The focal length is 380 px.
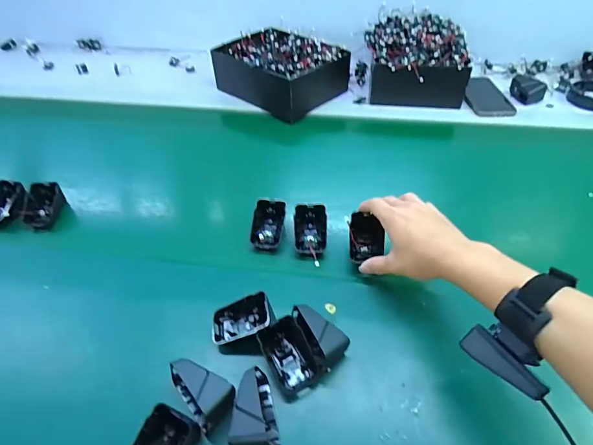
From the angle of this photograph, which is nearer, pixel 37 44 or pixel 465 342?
pixel 465 342

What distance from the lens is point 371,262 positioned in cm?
45.1

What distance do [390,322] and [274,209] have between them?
21.3 centimetres

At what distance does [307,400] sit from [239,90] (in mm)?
611

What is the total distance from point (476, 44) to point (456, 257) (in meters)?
0.753

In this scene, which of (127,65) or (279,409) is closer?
(279,409)

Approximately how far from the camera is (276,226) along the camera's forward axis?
531 millimetres

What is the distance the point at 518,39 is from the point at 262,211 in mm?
746

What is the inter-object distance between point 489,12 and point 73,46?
1022 millimetres

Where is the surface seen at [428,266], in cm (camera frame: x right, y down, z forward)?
(13.1, 4.4, 37.8)

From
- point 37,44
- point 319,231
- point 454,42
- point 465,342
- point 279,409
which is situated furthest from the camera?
point 37,44

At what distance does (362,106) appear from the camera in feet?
2.580

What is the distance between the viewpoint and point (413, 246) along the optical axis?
39.1 centimetres

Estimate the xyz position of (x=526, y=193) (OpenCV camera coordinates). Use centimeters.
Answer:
(76.2, -9.5, 126.0)

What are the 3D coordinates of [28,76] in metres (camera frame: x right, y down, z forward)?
(-0.636, -0.347, 0.904)

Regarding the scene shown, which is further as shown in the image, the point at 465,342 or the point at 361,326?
the point at 361,326

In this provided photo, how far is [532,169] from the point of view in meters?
1.206

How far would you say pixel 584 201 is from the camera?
44.66 inches

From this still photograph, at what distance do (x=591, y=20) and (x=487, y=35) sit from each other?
20.5cm

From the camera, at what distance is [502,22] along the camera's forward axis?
2.776ft

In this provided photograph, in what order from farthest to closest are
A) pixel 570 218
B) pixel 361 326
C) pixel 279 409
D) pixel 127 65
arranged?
pixel 570 218 → pixel 127 65 → pixel 361 326 → pixel 279 409

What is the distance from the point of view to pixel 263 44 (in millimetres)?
850

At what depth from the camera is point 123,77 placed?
90.2 cm
